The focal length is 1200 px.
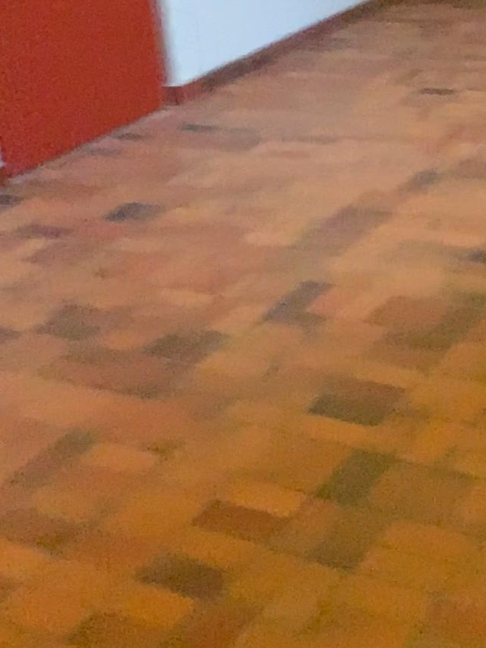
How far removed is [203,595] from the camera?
244cm

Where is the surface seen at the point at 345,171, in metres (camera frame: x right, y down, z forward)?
(0.39, -0.59, 4.61)

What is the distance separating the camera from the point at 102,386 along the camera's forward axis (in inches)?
129

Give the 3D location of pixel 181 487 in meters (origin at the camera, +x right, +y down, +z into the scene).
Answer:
(-0.14, 0.38, 2.80)

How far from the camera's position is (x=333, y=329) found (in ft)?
11.2

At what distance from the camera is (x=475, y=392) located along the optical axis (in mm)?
3033

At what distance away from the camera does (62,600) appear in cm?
247

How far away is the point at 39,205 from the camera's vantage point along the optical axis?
4.58 meters

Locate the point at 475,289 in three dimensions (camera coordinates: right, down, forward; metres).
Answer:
(0.69, -0.10, 3.56)

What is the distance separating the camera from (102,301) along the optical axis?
3764mm

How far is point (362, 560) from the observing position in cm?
248

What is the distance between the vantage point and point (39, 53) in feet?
16.4
